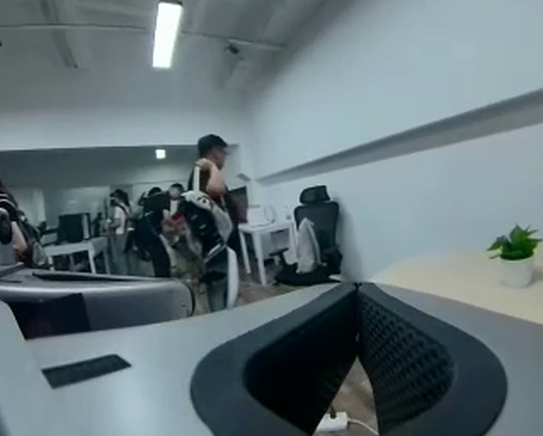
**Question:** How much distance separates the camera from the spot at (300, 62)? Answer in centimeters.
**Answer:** 254.9 centimeters.

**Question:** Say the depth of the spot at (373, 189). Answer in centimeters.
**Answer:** Depth: 211.1 centimeters.

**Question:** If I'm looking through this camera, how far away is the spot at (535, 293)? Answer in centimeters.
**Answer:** Roughly 48.5 centimeters.

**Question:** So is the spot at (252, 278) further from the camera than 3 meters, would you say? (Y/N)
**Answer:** Y.

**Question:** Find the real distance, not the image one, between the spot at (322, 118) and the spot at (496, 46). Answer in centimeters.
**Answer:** Around 171.4 centimeters, point to point.

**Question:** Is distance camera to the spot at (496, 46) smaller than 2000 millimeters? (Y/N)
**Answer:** Y.

